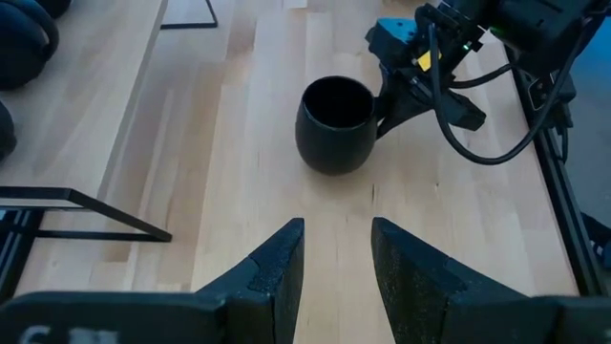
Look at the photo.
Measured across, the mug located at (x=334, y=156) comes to 3.7 inches.
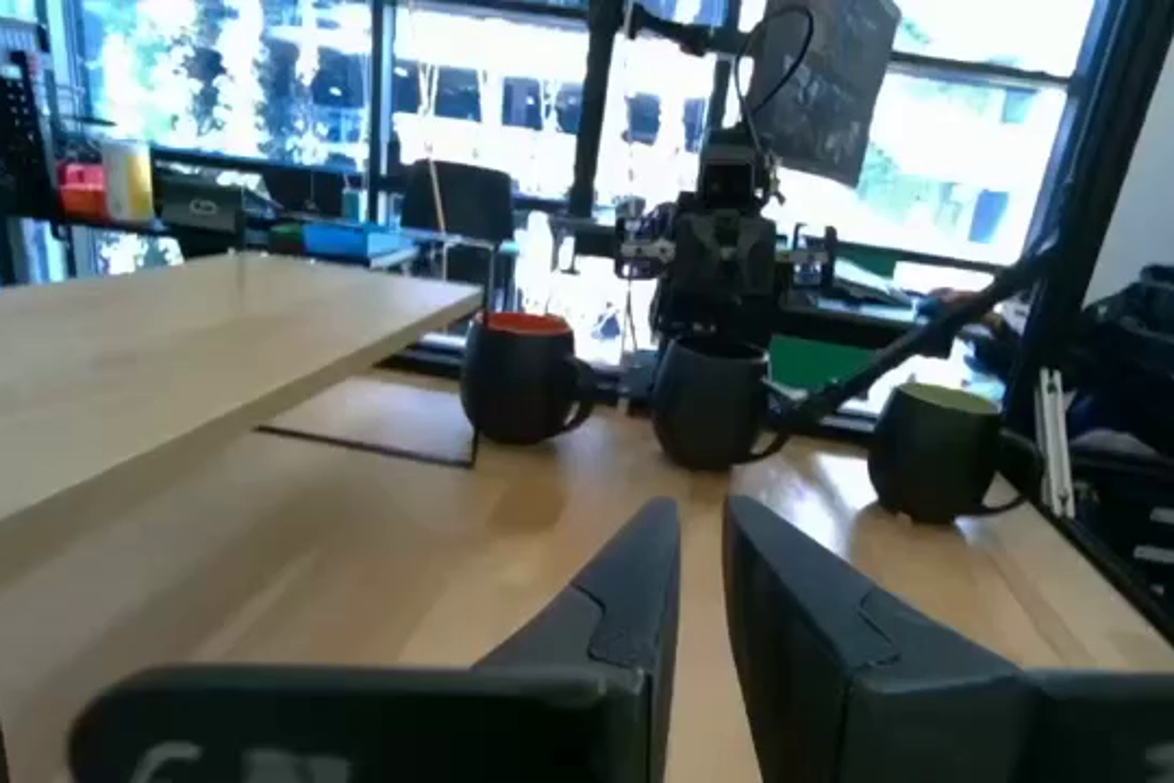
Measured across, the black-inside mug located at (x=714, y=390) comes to 4.4 inches.
